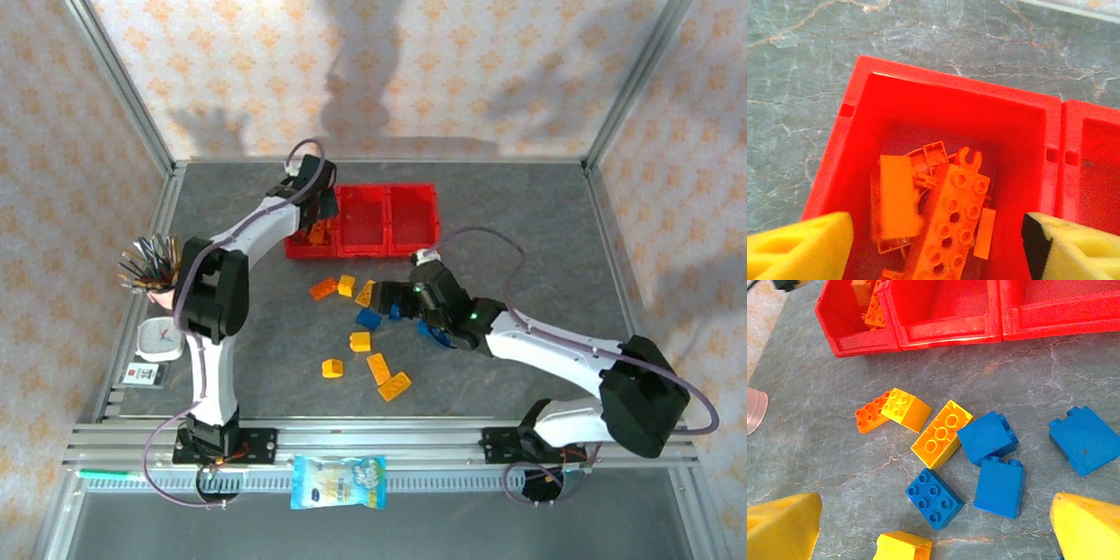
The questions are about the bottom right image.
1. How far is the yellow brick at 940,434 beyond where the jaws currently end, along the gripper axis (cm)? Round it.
approx. 13 cm
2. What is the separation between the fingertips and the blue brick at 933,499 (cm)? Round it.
approx. 12 cm
